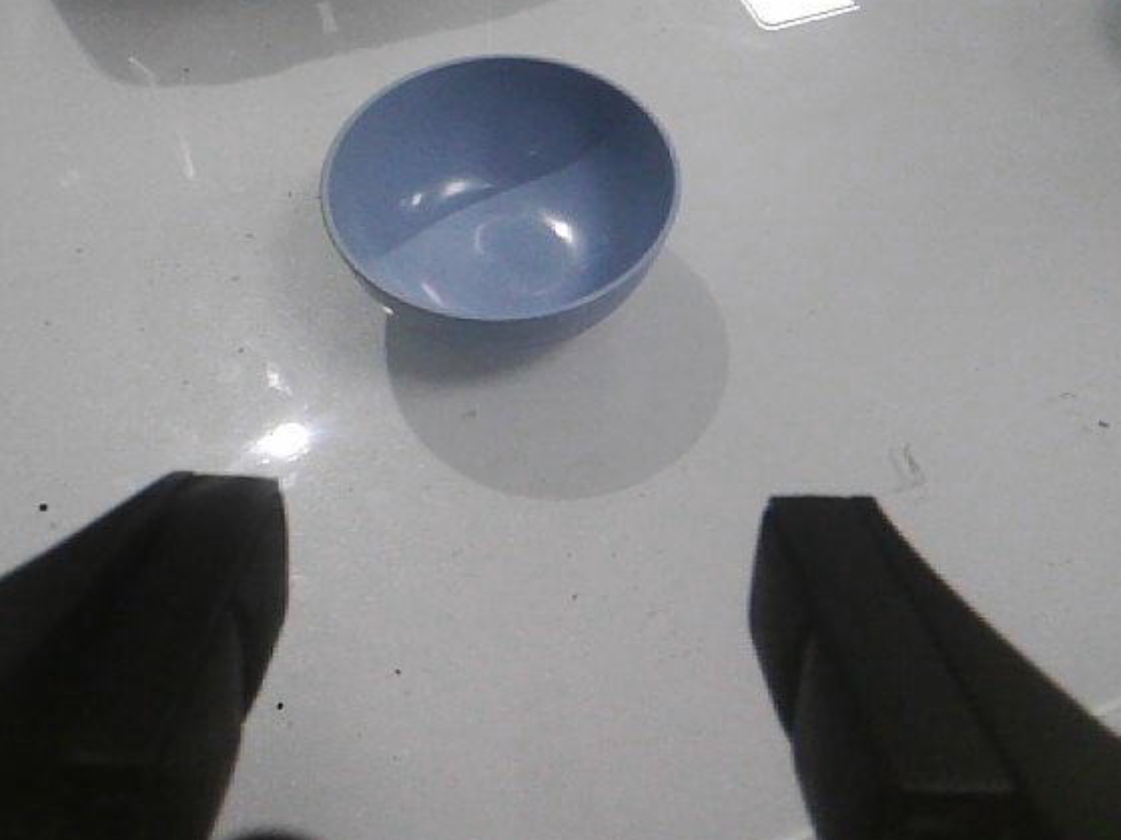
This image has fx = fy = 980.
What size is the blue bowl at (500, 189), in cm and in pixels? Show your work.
Real span ~ 13.1 cm
Edge pixels: (323, 199), (676, 199)
Span in the image = 676 - 323 = 353 px
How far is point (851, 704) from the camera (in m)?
0.08
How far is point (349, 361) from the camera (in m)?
0.39
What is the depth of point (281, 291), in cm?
41.0
